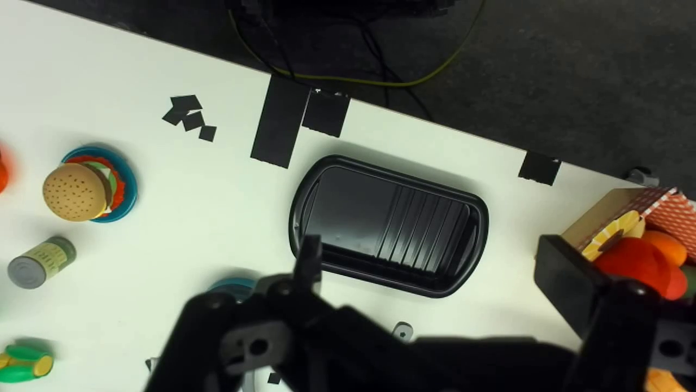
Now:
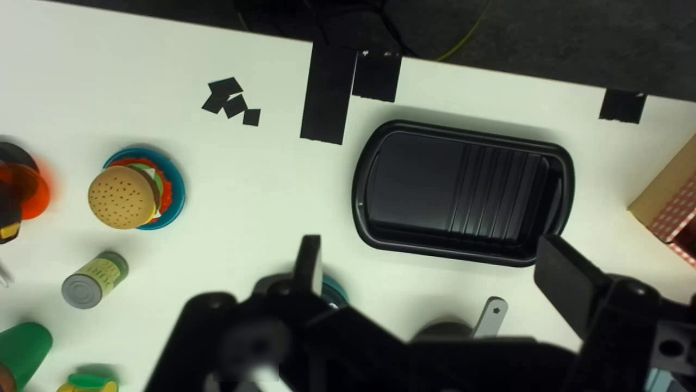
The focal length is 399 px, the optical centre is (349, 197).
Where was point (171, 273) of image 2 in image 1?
[116, 264]
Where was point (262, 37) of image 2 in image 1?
[224, 64]
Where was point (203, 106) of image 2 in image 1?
[163, 117]
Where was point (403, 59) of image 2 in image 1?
[352, 100]
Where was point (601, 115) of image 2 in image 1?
[520, 174]
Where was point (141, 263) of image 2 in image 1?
[88, 250]
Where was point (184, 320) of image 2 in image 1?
on the gripper
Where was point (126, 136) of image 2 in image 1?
[88, 135]
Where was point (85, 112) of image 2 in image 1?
[50, 108]
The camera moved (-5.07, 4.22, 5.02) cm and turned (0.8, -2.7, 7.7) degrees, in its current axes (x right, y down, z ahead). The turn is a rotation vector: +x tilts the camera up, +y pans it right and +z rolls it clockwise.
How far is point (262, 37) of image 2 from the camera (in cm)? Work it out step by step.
In image 1: (224, 64)
Lens distortion: small
Corrected for the turn = (224, 64) rotated by (-0.8, 2.7, -7.7) degrees = (229, 88)
Parallax in y = 88 - 37 = 51 px
Pixels from centre = 88 - 197 = -109 px
Depth = (focal length · move down - pixels from centre · move ahead) / parallax = (399 · 4.22 - (-109) · 5.02) / 51 = (1683.78 - (-547.18)) / 51 = 2230.96 / 51 = 43.7 cm
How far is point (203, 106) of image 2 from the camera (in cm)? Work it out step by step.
In image 1: (163, 117)
Lens distortion: small
Corrected for the turn = (163, 117) rotated by (-0.8, 2.7, -7.7) degrees = (177, 148)
Parallax in y = 148 - 106 = 42 px
Pixels from centre = 148 - 197 = -49 px
Depth = (focal length · move down - pixels from centre · move ahead) / parallax = (399 · 4.22 - (-49) · 5.02) / 42 = (1683.78 - (-245.98)) / 42 = 1929.76 / 42 = 45.9 cm
